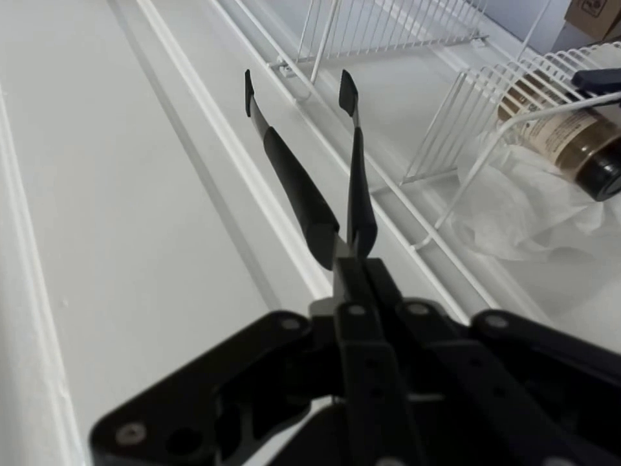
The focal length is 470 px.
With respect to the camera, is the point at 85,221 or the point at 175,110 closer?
the point at 85,221

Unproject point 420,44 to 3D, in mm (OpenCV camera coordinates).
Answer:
(133, -229, 593)

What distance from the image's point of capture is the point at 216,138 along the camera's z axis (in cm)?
42.1

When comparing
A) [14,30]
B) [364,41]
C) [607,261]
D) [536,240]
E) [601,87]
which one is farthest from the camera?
[364,41]

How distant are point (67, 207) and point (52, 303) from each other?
0.082 metres

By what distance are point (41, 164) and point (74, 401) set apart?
0.199m

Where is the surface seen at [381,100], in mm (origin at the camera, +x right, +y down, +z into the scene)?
(73, -139, 505)

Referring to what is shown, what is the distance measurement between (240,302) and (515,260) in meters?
0.221

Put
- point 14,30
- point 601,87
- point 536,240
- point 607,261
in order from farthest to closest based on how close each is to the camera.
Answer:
point 14,30
point 607,261
point 536,240
point 601,87

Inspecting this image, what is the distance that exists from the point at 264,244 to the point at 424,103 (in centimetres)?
26.8

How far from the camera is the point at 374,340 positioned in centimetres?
10.9

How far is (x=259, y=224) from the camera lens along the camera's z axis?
1.200 ft

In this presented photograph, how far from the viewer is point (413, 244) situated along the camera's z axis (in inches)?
14.70

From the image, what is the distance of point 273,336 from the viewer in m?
0.114

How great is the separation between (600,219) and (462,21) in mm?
370

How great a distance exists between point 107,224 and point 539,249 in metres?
0.317

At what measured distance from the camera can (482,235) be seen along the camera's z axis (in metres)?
0.365

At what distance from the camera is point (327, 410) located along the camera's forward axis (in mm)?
95

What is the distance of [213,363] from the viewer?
0.103 m

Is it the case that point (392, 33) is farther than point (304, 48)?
Yes

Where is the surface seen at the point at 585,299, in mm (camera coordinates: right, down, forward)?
(207, 50, 376)

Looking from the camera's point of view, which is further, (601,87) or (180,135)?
(180,135)

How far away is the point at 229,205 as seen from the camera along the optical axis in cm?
37.2
